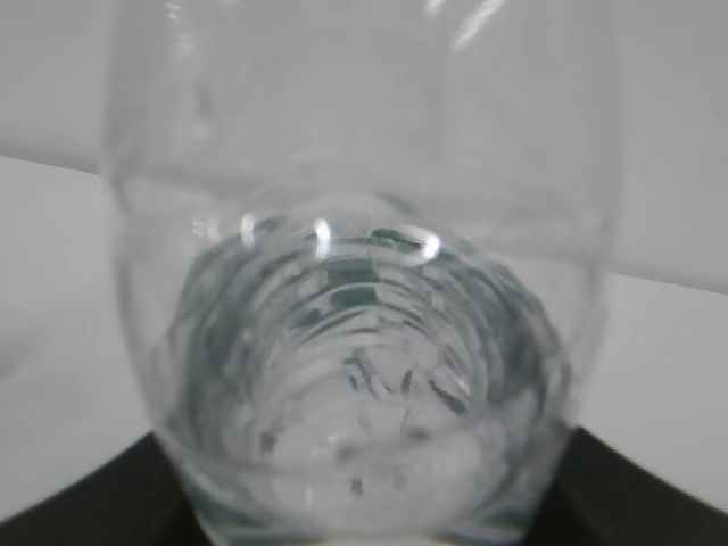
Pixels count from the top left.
From the camera's point of view, which is nearer: the spot at column 10, row 172 or the spot at column 658, row 129? -> the spot at column 658, row 129
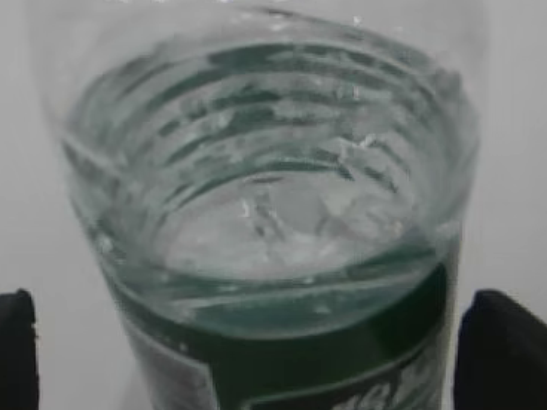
From the camera's point of view, which is nearer: the spot at column 458, row 177 or the spot at column 34, row 113? -> the spot at column 458, row 177
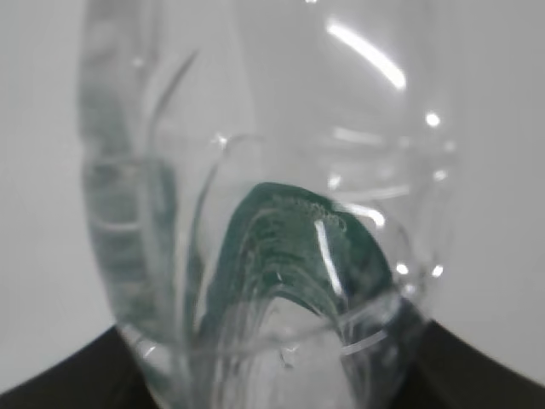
From the camera's point of view, which is nearer: the spot at column 374, row 342 or the spot at column 441, row 363? -> the spot at column 441, row 363
